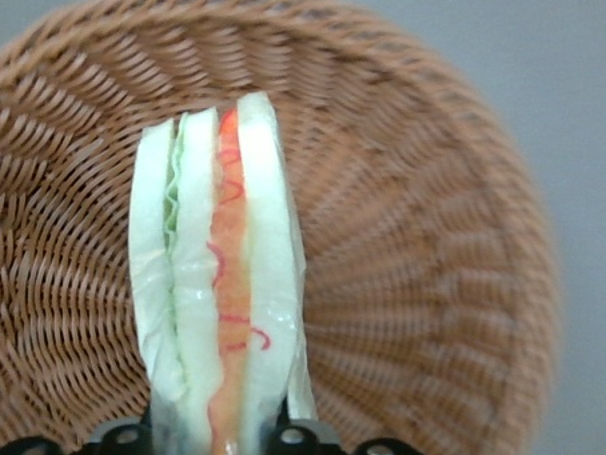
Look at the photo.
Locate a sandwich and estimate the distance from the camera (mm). (219, 304), 134 millimetres
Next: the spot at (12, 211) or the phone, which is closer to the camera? Not in frame
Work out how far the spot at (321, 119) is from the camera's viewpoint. Roughly 252 millimetres
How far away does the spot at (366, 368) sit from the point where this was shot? Roughly 274 millimetres
